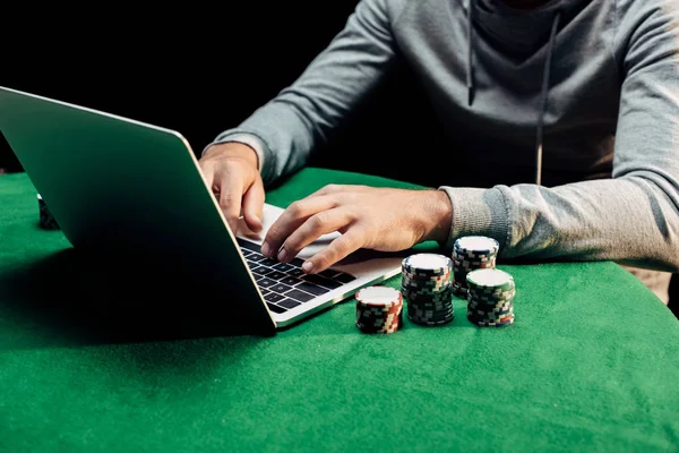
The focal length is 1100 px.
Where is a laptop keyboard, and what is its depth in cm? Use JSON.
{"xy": [288, 279], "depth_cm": 98.1}
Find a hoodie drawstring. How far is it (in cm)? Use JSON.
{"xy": [544, 96], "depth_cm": 131.0}
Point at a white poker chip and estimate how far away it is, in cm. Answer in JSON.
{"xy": [379, 296], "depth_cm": 90.2}
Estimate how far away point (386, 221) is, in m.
1.00
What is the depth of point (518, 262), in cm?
103.7
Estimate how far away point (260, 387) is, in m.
0.83
